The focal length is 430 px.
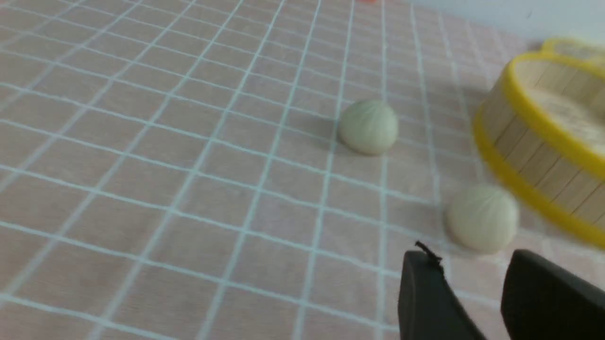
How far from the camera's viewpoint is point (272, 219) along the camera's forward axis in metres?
0.284

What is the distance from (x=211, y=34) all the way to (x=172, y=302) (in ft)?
1.091

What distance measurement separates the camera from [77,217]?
0.240 metres

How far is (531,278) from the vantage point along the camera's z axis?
0.345ft

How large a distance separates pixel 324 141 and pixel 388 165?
6.0cm

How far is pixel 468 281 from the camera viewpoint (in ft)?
0.978

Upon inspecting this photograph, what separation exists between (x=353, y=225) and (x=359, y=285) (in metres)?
0.050

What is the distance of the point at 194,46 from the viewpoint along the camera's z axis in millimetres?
435

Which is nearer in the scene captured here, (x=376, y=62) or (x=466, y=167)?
(x=466, y=167)

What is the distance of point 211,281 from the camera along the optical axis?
0.235 meters

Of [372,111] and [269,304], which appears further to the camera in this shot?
[372,111]

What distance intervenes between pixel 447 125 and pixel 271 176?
0.787 ft

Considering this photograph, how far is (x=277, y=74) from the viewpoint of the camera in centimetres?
43.9

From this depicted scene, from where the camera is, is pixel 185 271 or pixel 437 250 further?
pixel 437 250

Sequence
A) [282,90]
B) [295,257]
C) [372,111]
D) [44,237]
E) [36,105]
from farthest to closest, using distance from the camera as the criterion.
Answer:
[282,90], [372,111], [36,105], [295,257], [44,237]

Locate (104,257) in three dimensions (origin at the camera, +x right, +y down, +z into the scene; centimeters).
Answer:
(-10.6, 4.3, 22.6)

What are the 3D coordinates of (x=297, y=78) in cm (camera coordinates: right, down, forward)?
(-0.9, -10.1, 44.5)

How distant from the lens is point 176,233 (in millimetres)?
252

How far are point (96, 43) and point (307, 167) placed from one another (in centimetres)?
22.5

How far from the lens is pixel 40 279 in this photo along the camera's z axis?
20.7 centimetres

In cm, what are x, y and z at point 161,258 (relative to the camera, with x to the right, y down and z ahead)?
(-7.9, 4.6, 23.6)

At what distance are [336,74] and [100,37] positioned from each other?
23.9 centimetres

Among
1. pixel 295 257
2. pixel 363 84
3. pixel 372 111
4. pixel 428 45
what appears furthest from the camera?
pixel 428 45
